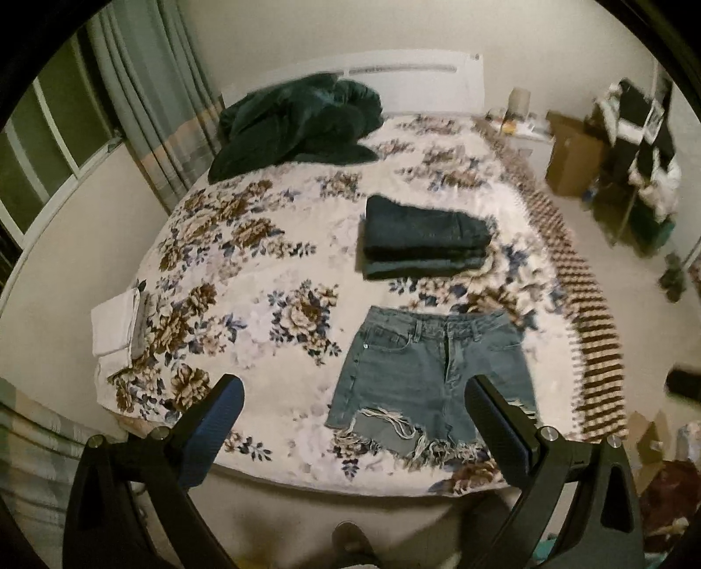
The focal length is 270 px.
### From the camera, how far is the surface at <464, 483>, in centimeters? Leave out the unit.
42.7

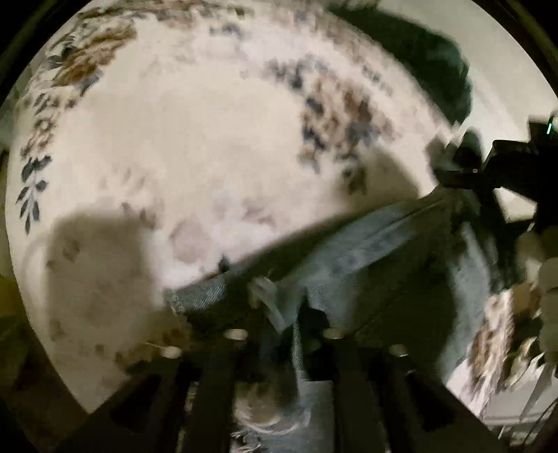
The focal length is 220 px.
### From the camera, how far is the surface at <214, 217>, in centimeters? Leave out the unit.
21.3

